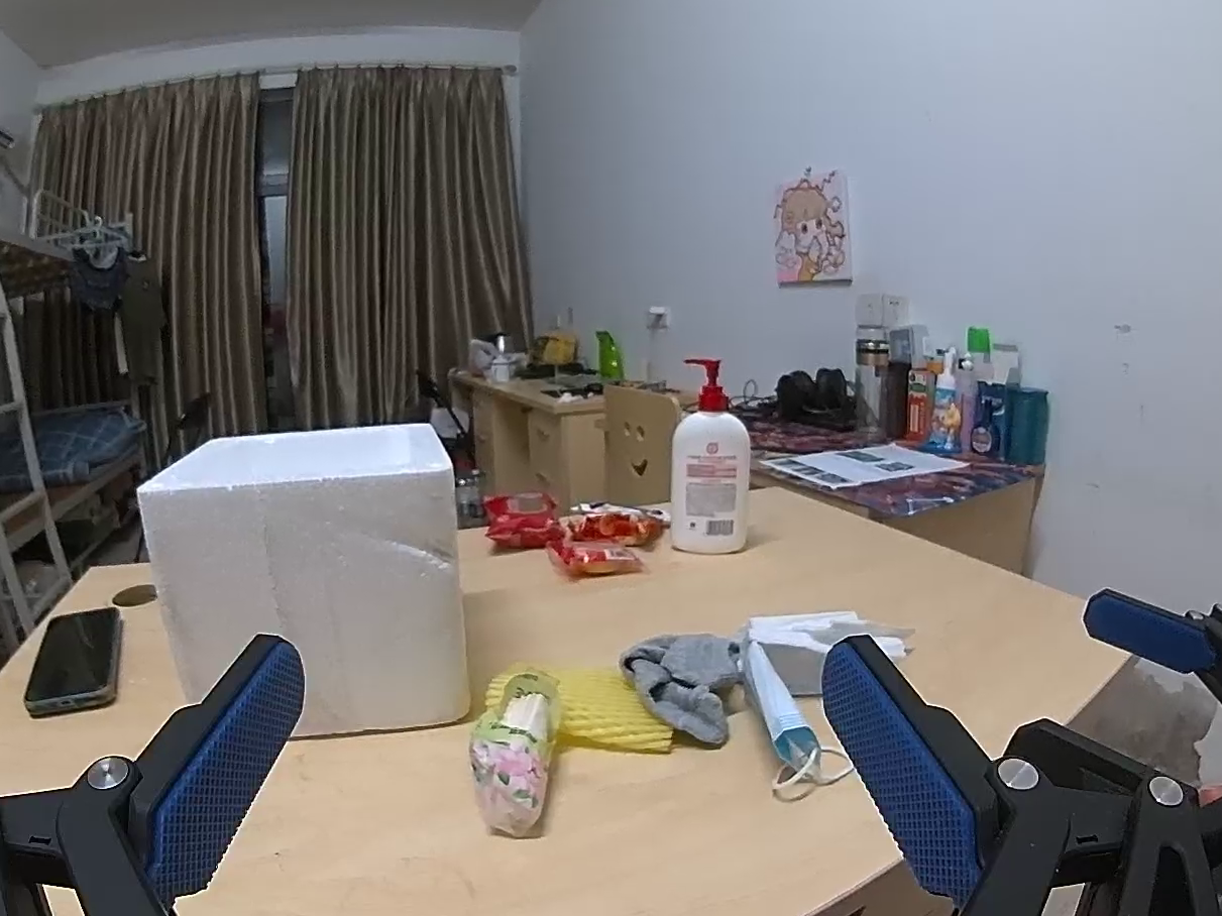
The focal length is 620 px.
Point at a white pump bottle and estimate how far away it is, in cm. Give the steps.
Location: (707, 463)
Opposite edges: (671, 455), (749, 457)
Span in the image = √((749 - 671)² + (457 - 455)²) = 78 px
Physical span ≈ 8.0 cm
Depth = focal length · physical span / span in the image = 620 · 8.0 / 78 = 63.6 cm
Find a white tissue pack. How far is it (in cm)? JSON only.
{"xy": [808, 645], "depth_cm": 34.4}
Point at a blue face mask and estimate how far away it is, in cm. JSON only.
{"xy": [773, 710], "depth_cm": 28.8}
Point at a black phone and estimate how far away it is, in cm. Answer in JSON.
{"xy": [75, 662], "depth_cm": 35.0}
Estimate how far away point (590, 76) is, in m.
2.667
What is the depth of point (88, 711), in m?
0.310
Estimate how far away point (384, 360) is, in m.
3.603
